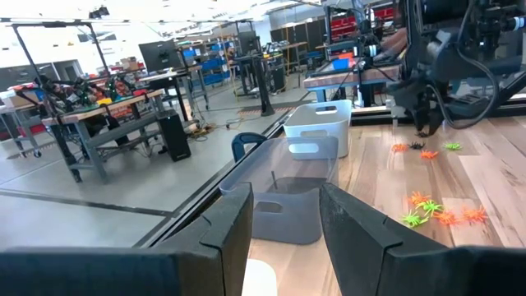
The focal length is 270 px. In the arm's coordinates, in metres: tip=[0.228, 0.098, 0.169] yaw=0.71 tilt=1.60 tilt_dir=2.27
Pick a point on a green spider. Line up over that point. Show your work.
Green spider: at (412, 219)
Where the gripper would land: below the image
Offset right in the image ≈ 0.150 m
Offset up in the image ≈ 0.206 m
Image right, in the arm's axes = (cos(yaw), sin(yaw)) = (cos(0.71), sin(0.71)) = (0.758, 0.652)
Image up, in the arm's axes = (-sin(yaw), cos(yaw)) = (-0.652, 0.758)
Move = offset right * image right + offset up * image up = 0.150 * (0.758, 0.652) + 0.206 * (-0.652, 0.758) = (-0.021, 0.254) m
Goal = tip + move = (0.228, 0.098) + (-0.021, 0.254) = (0.207, 0.352) m
Length of the move = sqrt((-0.021)^2 + 0.254^2) = 0.255 m
Lined up before the move (within 0.02 m)? 0.255 >= 0.02, so no
